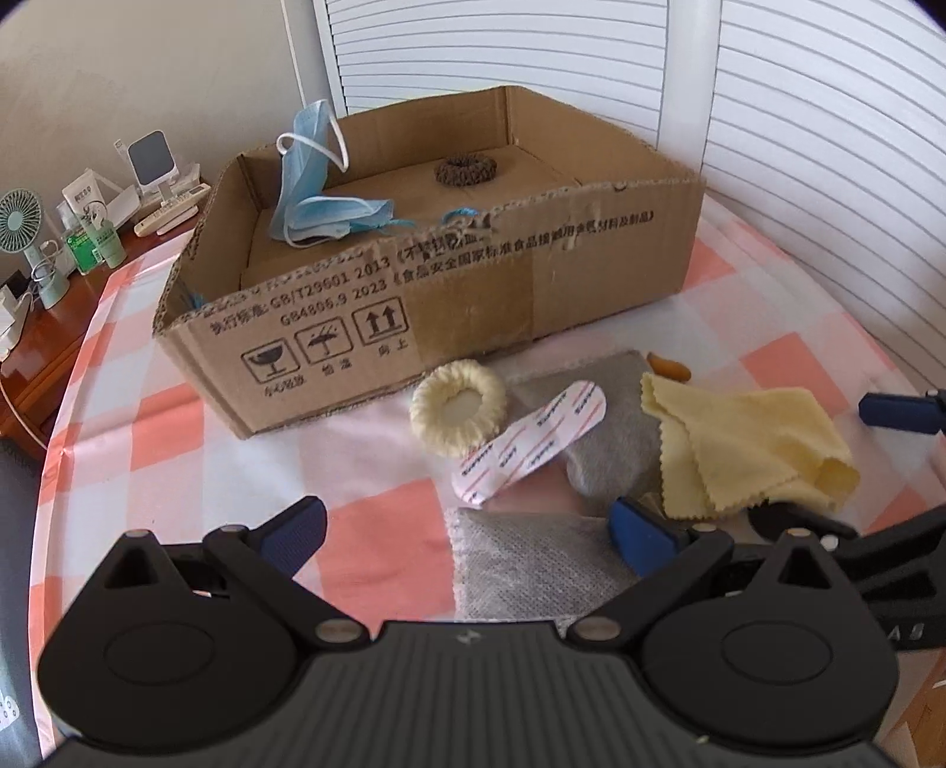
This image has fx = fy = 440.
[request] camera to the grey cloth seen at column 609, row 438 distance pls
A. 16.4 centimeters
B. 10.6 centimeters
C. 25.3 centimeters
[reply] A.
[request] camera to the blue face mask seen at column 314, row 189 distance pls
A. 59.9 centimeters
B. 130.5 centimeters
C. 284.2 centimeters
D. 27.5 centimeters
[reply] D.
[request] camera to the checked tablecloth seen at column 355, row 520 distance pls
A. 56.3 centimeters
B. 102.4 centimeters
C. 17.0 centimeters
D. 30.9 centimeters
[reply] C.
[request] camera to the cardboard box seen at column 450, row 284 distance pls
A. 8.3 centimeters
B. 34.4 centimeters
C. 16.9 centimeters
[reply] C.
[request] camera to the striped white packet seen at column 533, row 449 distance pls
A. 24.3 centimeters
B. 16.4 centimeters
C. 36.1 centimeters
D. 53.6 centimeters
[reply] B.
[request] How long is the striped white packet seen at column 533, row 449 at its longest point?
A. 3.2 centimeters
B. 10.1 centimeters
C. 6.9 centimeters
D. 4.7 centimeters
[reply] C.
